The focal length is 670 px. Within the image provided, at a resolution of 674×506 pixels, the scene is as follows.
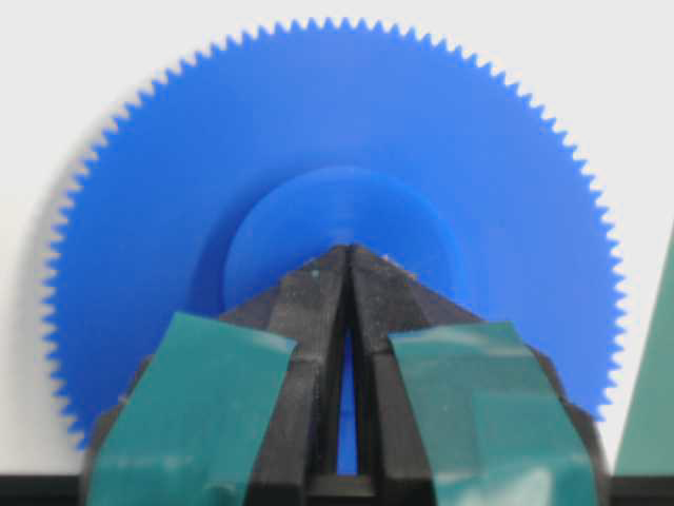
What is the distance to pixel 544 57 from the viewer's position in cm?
15.5

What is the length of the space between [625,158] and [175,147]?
10.6 centimetres

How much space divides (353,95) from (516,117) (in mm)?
40

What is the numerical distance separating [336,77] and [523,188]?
0.05 m

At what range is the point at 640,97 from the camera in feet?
0.51

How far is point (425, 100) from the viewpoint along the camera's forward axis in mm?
163

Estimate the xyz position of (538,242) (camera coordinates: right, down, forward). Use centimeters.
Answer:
(5.2, -0.1, 16.3)

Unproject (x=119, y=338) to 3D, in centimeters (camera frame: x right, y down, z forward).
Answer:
(-4.9, 2.2, 16.0)

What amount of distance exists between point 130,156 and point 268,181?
33 mm

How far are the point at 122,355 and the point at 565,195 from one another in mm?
114

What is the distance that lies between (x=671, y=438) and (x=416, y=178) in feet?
0.28

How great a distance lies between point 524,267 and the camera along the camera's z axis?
0.16m

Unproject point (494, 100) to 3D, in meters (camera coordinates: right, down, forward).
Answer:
(0.041, -0.036, 0.163)

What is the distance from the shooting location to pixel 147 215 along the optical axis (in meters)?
0.16

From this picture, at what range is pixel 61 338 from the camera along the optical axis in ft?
0.52

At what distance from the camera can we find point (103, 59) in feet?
0.50

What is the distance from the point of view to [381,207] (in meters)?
0.16

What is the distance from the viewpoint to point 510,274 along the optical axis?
0.536 feet
